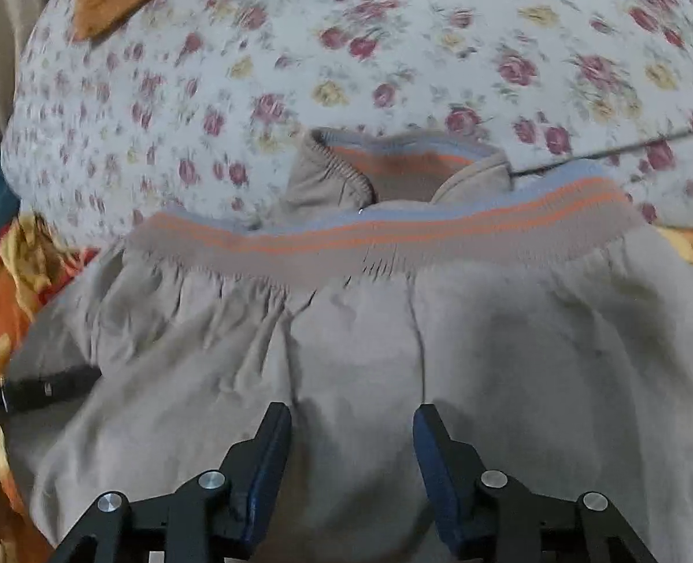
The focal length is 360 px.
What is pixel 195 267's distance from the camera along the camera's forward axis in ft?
0.770

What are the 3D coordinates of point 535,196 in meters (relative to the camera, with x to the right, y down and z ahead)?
(0.100, -0.048, 0.168)

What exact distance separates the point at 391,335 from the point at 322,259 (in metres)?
0.070

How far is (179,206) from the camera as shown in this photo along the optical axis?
344 mm

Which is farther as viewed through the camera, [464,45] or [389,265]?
[464,45]

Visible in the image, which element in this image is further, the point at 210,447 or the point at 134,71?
the point at 134,71

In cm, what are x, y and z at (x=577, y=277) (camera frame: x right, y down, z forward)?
(10.0, -0.4, 13.1)

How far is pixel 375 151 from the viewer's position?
9.27 inches

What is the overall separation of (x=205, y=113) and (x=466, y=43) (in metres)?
0.239

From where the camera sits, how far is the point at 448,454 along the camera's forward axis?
0.084 m

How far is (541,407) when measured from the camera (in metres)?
0.099

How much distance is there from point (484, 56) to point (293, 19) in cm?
16.9

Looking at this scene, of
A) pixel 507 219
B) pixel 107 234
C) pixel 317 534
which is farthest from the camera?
pixel 107 234

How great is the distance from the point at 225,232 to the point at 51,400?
0.174 metres

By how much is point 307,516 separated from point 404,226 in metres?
0.152

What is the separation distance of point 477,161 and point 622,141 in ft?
0.376

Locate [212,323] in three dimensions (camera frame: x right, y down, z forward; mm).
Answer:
(-78, 23, 194)

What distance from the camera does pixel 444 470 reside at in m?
0.078

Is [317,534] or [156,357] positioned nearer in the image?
[317,534]

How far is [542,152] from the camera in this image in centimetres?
20.7

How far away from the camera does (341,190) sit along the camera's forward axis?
245 millimetres

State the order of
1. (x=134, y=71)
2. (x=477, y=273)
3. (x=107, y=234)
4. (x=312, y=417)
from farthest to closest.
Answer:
(x=107, y=234) > (x=134, y=71) > (x=477, y=273) > (x=312, y=417)

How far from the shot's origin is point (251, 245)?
0.234 meters
